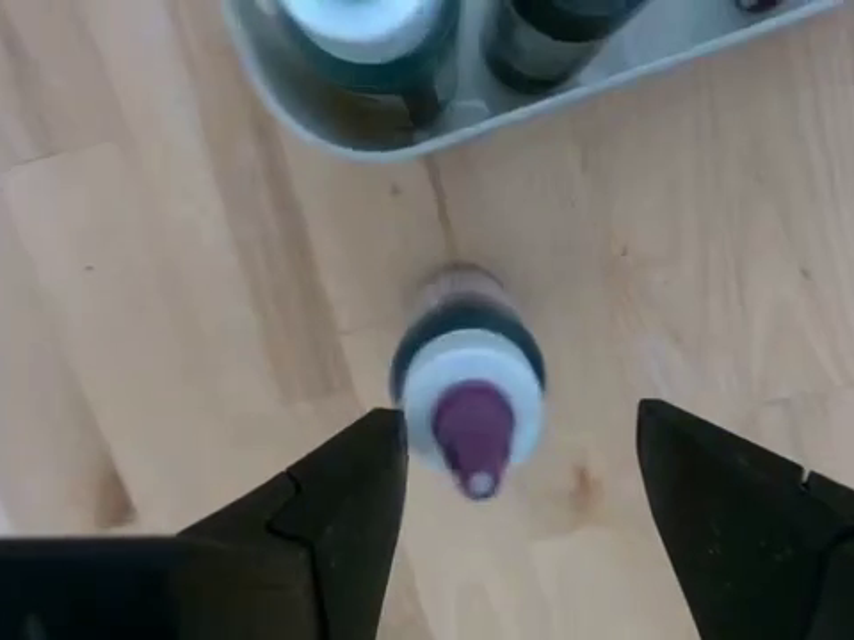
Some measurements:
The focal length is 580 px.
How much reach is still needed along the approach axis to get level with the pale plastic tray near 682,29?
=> Approx. 108 mm.
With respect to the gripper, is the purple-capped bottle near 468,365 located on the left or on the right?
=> Left.
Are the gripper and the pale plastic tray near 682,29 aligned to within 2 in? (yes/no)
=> No.
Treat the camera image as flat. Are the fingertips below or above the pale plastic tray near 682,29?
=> Below.
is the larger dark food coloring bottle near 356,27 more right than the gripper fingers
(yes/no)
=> No.
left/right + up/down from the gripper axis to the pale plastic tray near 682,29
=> 57 mm right and 79 mm up.
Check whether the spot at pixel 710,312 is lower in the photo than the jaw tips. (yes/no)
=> No.
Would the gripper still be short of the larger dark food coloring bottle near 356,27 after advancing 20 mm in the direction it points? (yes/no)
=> No.
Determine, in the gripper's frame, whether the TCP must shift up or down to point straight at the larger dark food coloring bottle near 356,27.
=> Up.
